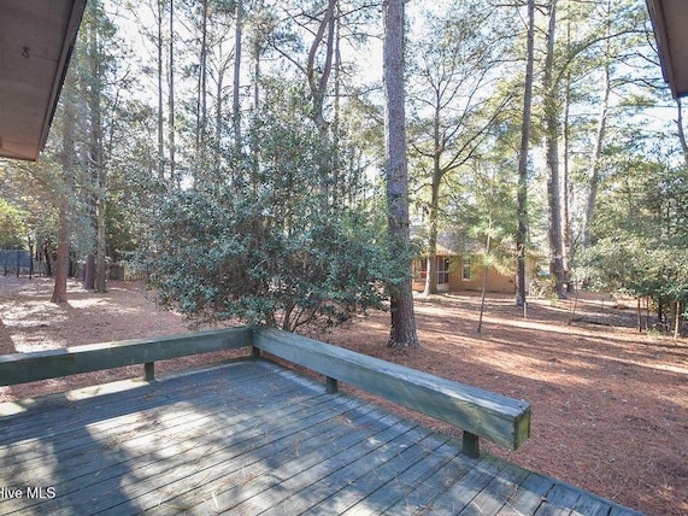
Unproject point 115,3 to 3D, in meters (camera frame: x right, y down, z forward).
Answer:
(-8.03, -8.92, 12.18)

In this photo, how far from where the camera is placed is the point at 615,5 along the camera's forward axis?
40.9 ft

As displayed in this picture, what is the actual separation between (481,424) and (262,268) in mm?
3031

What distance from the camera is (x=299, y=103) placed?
17.8 feet

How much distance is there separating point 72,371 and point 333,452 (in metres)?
2.21

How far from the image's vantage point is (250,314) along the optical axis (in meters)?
4.19

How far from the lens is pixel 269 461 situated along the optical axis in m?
2.13

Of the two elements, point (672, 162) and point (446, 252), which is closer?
point (672, 162)

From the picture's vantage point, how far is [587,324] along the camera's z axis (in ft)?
31.9

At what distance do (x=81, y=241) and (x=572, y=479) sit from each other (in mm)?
11620

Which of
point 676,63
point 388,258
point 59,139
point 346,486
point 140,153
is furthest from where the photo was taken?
point 140,153

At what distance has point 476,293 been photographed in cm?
1918

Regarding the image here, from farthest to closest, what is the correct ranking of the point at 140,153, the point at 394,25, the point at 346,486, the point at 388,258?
1. the point at 140,153
2. the point at 394,25
3. the point at 388,258
4. the point at 346,486

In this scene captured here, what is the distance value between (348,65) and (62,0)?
12506mm

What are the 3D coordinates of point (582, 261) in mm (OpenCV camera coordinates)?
(5419, 68, 8403)

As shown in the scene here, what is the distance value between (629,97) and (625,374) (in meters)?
14.5

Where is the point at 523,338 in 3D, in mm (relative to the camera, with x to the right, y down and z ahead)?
(3815, 1710, 7812)

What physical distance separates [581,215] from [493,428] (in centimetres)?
3163

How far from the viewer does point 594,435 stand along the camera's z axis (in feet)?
11.5

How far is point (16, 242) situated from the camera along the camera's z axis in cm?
2426

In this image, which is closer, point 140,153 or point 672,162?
point 672,162

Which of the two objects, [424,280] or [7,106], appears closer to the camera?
[7,106]

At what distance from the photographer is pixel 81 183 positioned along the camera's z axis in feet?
30.8
